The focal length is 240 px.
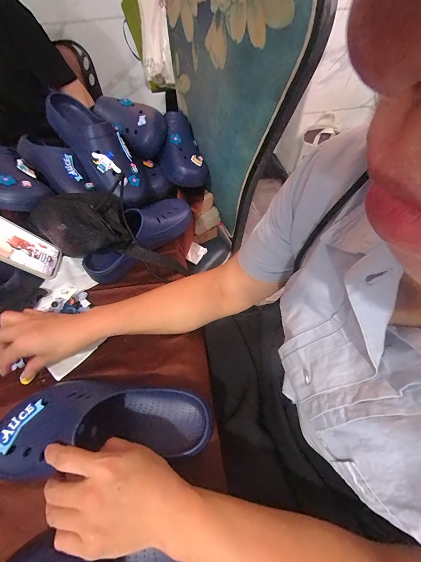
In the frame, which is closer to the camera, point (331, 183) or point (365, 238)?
point (365, 238)

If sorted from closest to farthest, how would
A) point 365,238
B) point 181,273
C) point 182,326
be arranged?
point 365,238, point 182,326, point 181,273

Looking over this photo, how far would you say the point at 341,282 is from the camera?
21.8 cm

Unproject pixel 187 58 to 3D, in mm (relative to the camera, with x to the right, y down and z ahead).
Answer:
(-52, -503, 545)

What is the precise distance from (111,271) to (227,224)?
39.8 cm

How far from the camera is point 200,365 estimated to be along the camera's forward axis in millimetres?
399

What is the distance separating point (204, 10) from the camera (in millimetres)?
447

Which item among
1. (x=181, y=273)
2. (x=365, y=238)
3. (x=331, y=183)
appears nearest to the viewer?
(x=365, y=238)

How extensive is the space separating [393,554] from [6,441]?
1.423ft

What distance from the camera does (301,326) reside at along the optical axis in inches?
10.87

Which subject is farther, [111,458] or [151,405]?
[151,405]

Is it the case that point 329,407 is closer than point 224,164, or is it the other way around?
point 329,407

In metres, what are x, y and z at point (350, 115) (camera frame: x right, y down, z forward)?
(0.863, -1.019, 1.488)

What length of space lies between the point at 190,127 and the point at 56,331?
58.5cm

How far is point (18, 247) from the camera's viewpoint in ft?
1.507

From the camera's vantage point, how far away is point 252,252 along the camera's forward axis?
13.30 inches

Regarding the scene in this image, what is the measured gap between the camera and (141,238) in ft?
1.574

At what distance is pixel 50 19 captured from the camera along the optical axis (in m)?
1.088

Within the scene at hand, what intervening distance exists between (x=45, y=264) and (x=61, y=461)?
38.0 cm

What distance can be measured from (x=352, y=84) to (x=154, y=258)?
1.651m

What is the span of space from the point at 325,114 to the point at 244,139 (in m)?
1.351

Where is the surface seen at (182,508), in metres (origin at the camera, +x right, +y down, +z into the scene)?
(-0.027, 0.219, 0.232)

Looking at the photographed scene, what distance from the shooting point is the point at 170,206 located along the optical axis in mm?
544
